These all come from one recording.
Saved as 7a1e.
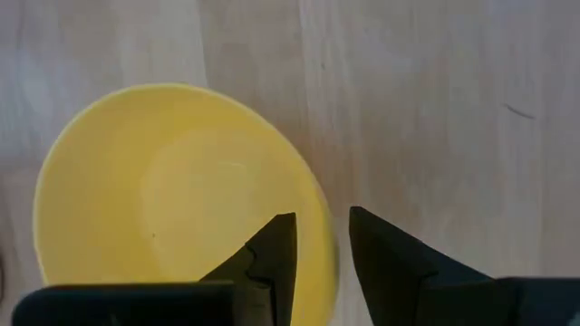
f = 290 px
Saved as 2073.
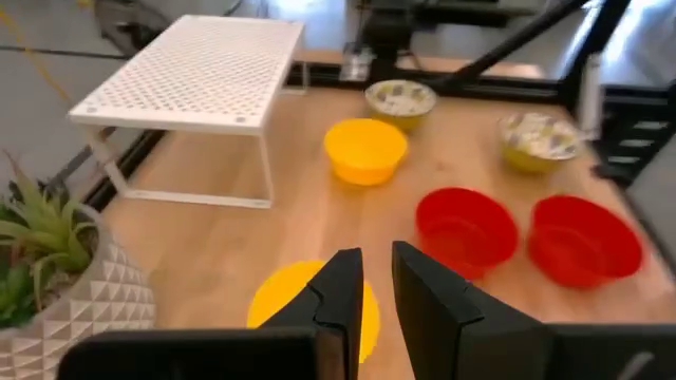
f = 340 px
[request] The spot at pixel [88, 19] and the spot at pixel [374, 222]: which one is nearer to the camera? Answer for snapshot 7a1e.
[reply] spot at pixel [374, 222]
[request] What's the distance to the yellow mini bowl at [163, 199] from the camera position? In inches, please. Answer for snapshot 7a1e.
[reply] 5.6
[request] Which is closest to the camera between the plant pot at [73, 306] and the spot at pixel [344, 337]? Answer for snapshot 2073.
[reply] spot at pixel [344, 337]
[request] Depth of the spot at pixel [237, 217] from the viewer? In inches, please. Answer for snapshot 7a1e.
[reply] 5.4
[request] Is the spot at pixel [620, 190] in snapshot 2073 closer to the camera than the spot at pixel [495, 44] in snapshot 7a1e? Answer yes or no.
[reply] no
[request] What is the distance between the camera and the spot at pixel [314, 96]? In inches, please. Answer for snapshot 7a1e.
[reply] 5.0
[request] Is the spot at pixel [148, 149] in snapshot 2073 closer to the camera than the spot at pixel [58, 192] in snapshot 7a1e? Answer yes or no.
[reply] no
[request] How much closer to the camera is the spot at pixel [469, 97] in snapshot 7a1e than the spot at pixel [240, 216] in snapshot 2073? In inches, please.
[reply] 13.3
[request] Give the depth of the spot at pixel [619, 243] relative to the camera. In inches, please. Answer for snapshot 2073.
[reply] 15.8
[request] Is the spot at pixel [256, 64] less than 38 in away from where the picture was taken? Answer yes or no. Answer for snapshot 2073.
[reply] yes
